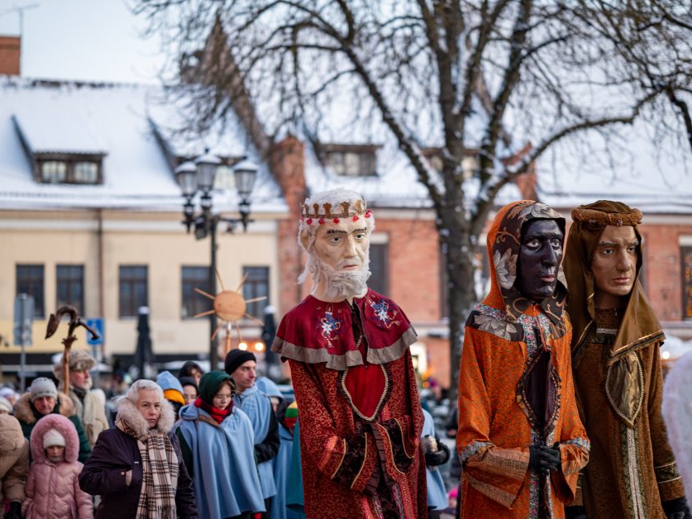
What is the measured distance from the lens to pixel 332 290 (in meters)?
5.89

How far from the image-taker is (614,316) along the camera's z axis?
20.9 ft

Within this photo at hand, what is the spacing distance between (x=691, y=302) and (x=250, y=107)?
23463mm

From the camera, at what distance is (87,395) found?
11631 millimetres

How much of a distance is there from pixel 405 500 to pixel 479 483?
348 millimetres

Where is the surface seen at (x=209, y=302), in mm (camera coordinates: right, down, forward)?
(-3924, 1225, 35430)

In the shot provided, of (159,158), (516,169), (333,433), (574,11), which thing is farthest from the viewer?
(159,158)

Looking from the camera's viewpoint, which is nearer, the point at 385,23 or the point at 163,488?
the point at 163,488

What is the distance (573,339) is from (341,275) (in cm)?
133

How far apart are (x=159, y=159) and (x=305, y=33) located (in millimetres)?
18440

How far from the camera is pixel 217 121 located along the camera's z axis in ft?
61.2

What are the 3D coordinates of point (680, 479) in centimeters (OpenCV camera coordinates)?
(164, 108, 607)

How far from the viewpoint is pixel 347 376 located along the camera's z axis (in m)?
5.74

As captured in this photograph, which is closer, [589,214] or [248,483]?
[589,214]

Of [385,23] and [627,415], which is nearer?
[627,415]

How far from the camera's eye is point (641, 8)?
10832mm

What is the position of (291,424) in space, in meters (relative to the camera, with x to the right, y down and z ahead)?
(-0.43, 1.31, 9.79)

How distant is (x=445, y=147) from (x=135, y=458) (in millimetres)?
10946

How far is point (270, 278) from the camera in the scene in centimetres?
3535

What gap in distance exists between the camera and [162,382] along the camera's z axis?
10203 millimetres

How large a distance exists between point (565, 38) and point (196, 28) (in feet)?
17.1

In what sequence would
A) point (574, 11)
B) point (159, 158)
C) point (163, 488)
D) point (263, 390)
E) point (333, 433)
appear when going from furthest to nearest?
point (159, 158) > point (574, 11) > point (263, 390) > point (163, 488) > point (333, 433)

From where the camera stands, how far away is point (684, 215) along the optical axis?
123 ft
